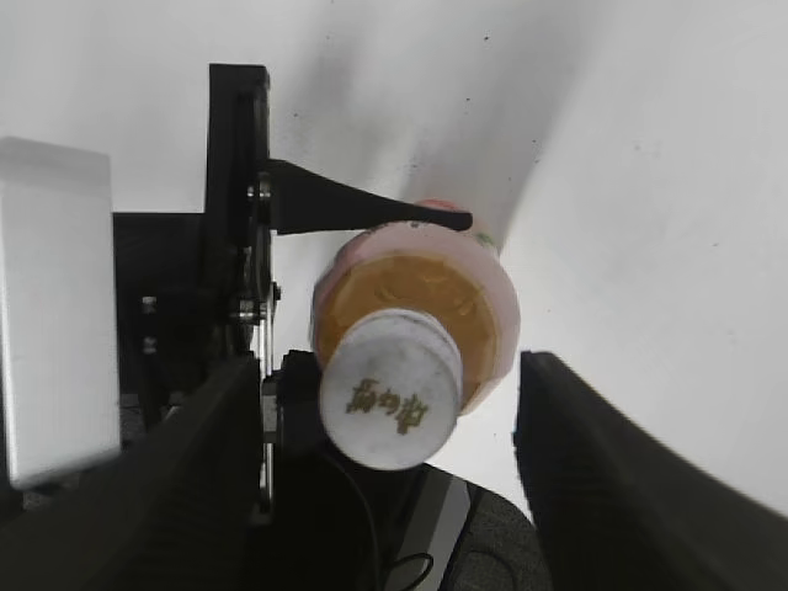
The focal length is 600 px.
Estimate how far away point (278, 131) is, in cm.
33.3
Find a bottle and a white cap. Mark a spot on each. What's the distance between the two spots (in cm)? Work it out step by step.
Bottle: pixel (452, 345), depth: about 13.1 cm
White cap: pixel (392, 376), depth: about 12.3 cm
Offset across the image: about 1.4 cm
Depth offset = 13.1 - 12.3 = 0.8 cm
Total distance = sqrt(offset across the image^2 + depth offset^2) = sqrt(1.4^2 + 0.8^2) = 1.6 cm
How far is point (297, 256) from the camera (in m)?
0.346
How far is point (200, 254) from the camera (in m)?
0.184
